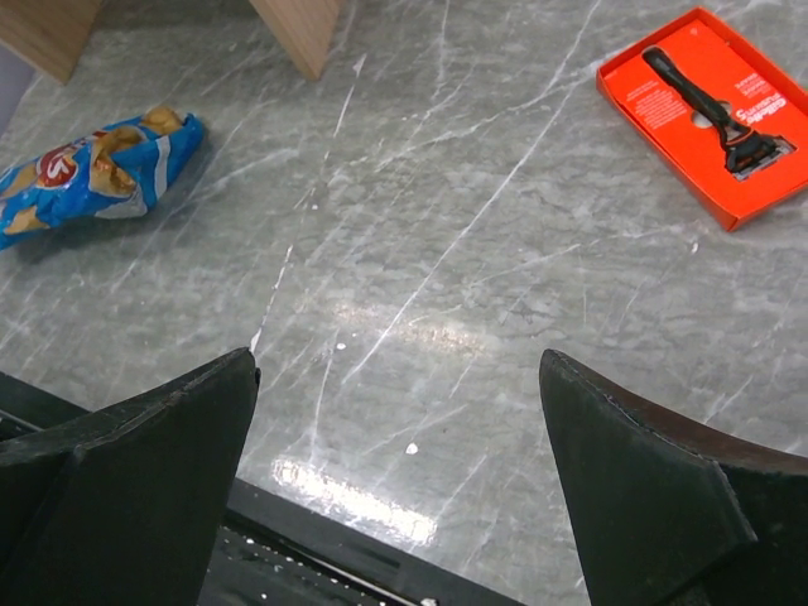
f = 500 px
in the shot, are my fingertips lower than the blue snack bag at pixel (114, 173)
Yes
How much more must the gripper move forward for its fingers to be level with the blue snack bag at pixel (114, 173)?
27.6cm
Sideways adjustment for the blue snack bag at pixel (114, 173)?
Left by 25.8cm
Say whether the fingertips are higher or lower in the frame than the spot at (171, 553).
Higher
